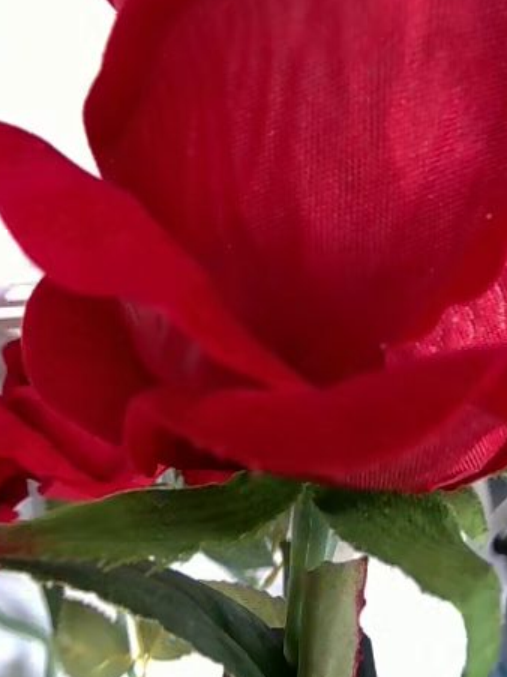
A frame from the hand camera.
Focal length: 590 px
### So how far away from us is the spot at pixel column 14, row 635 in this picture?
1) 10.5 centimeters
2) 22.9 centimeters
2

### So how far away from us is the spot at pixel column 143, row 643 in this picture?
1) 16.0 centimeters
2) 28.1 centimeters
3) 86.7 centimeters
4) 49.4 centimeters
2

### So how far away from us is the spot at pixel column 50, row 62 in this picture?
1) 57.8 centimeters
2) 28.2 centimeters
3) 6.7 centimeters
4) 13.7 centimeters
2

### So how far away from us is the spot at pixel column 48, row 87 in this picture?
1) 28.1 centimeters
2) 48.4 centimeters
1

